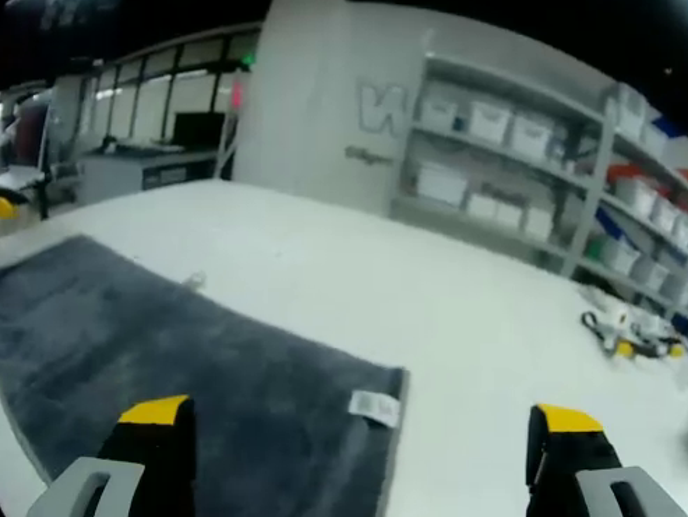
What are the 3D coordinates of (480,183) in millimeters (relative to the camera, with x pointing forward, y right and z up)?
(2433, 1241, 696)

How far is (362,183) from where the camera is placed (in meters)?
2.746

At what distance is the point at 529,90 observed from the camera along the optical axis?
1595 mm

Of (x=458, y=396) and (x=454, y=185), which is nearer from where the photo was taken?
(x=458, y=396)

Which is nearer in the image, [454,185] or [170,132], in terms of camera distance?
[454,185]

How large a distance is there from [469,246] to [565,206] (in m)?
2.078

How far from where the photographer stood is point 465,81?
2021 millimetres

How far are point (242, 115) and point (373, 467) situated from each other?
313.3 centimetres

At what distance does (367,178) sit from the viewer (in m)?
2.716

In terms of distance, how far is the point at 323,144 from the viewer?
8.895ft

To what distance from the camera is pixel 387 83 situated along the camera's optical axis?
238.0 centimetres

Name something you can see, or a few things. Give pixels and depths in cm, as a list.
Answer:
- small white label (374, 407): 26.4 cm

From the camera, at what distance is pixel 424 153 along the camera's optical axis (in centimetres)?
248.9

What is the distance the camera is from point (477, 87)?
6.681 ft

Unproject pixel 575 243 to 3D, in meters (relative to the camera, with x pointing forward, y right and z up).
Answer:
(1.734, 1.753, 0.135)

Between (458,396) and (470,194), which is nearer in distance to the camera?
(458,396)

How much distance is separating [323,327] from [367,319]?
7.6 centimetres

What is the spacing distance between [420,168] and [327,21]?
1829mm
